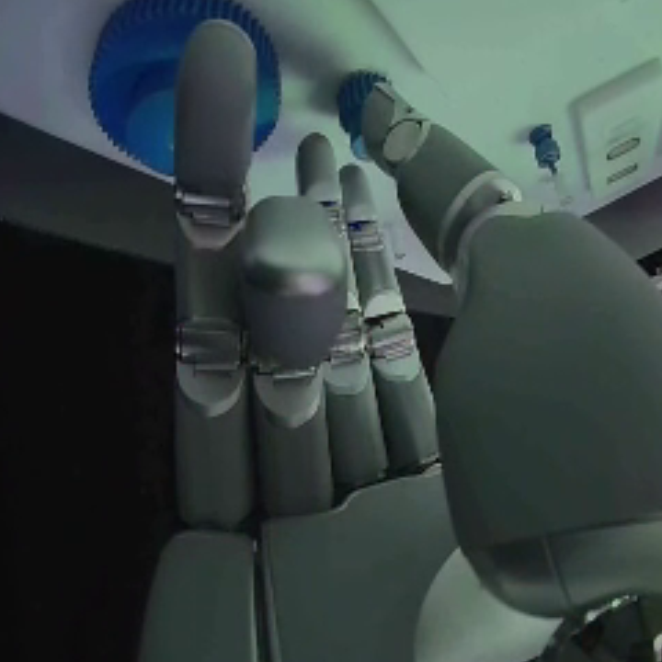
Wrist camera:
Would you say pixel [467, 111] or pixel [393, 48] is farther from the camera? Pixel [467, 111].
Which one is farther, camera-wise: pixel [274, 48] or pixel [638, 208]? Pixel [638, 208].
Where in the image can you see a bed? No bed visible.
